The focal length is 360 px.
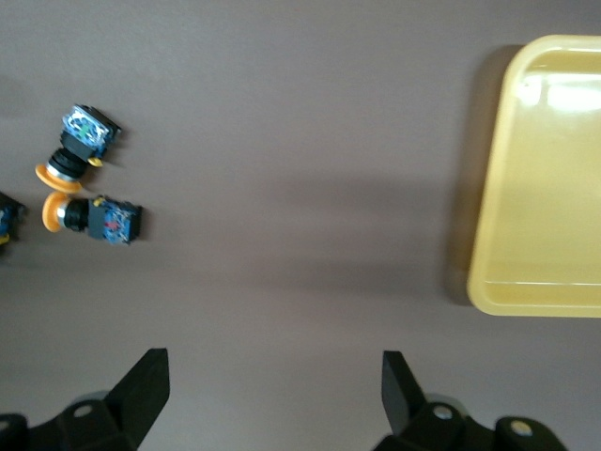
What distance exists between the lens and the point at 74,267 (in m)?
0.383

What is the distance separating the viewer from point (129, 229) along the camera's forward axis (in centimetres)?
34.4

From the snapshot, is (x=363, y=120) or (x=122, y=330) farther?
(x=122, y=330)

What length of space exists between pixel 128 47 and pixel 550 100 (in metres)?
0.395

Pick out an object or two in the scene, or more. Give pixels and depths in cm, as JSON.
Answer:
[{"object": "yellow buttons", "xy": [77, 141], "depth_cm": 31.8}]

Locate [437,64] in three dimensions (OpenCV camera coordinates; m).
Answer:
(0.124, -0.150, 0.332)

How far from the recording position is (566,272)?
395 mm

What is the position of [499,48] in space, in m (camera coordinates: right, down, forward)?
(0.180, -0.163, 0.329)

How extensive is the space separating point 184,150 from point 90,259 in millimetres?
157

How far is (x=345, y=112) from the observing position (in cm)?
34.3

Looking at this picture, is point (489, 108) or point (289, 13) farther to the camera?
point (489, 108)

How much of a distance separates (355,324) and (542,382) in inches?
9.62

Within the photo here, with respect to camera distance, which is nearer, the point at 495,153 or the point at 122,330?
the point at 495,153

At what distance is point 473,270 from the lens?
360 millimetres

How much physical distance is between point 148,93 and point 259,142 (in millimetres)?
111

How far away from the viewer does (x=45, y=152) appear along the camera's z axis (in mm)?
349

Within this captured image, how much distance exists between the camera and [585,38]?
0.304 metres

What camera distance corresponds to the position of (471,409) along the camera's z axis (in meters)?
0.443
